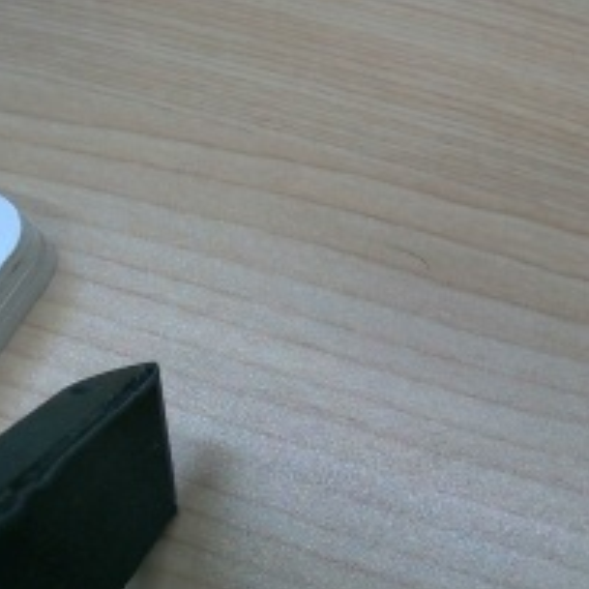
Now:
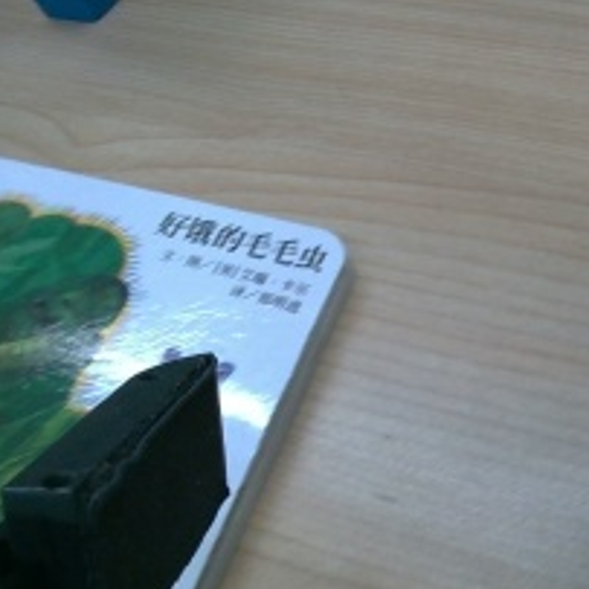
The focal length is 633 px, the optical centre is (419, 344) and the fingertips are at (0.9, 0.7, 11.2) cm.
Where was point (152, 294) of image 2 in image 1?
out of view
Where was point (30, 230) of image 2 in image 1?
out of view
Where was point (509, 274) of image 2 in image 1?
[282, 281]
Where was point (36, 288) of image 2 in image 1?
out of view
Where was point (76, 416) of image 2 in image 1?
out of view
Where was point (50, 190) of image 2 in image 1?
out of view
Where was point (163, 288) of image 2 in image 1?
out of view
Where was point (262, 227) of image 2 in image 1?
out of view
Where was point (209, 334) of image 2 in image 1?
out of view
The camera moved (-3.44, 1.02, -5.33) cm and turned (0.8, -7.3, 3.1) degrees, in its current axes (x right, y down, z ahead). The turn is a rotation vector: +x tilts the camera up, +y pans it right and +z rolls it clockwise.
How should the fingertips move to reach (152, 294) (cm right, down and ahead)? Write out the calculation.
Same point in image 1: out of view, so can't triangulate
Estimated depth ≈ 16.7 cm
Right of the camera = (x - centre x) · depth / focal length = (152 - 419) · 16.7 / 633 = -7.0 cm
Down from the camera = (y - centre y) · depth / focal length = (294 - 344) · 16.7 / 633 = -1.3 cm
Offset = (right, down, depth) - fingertips = (-7.0, -1.3, 16.7) - (0.9, 0.7, 11.2) = (-7.9, -2.0, 5.5) cm
Between the fingers? no
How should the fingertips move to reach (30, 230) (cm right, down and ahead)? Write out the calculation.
Same point in image 1: out of view, so can't triangulate
Estimated depth ≈ 18.2 cm
Right of the camera = (x - centre x) · depth / focal length = (30 - 419) · 18.2 / 633 = -11.2 cm
Down from the camera = (y - centre y) · depth / focal length = (230 - 344) · 18.2 / 633 = -3.3 cm
Offset = (right, down, depth) - fingertips = (-11.2, -3.3, 18.2) - (0.9, 0.7, 11.2) = (-12.1, -4.0, 7.0) cm
Between the fingers? no
